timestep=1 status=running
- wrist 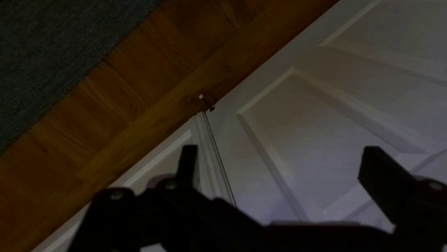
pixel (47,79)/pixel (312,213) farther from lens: pixel (47,79)
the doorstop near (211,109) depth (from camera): 121.0 centimetres
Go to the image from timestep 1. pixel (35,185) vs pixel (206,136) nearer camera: pixel (206,136)
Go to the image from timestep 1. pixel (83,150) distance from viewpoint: 123.0 centimetres
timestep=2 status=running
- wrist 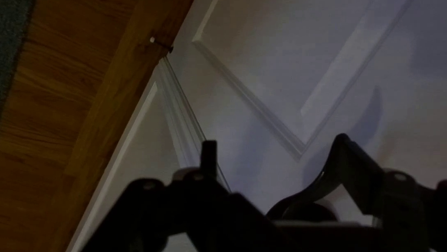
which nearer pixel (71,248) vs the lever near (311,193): the lever near (311,193)
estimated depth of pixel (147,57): 106.6 centimetres
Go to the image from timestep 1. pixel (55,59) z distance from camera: 107.7 centimetres
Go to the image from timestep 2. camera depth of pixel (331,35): 36.4 centimetres
